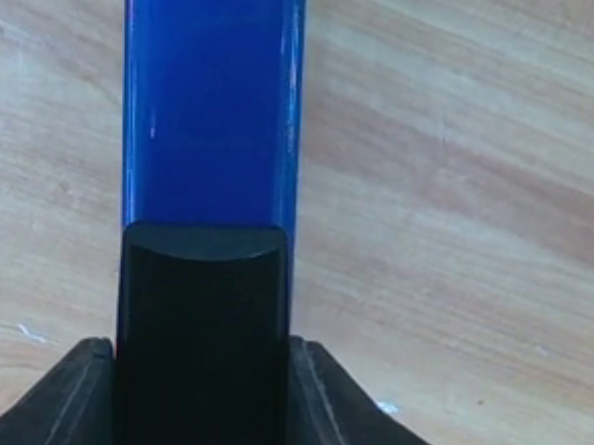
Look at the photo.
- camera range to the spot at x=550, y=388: 20.1cm
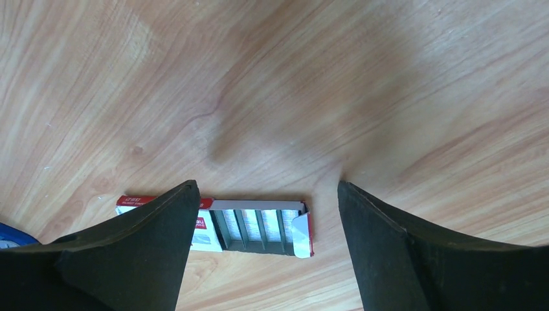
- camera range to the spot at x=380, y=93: 11.9cm
